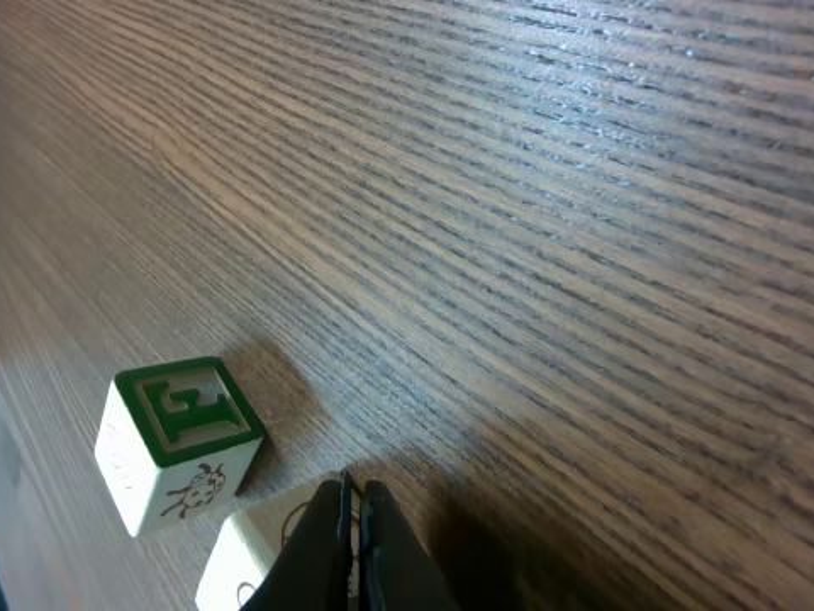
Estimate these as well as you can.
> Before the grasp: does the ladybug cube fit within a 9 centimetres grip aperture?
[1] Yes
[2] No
[1]
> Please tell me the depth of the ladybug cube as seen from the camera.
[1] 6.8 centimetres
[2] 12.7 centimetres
[2]
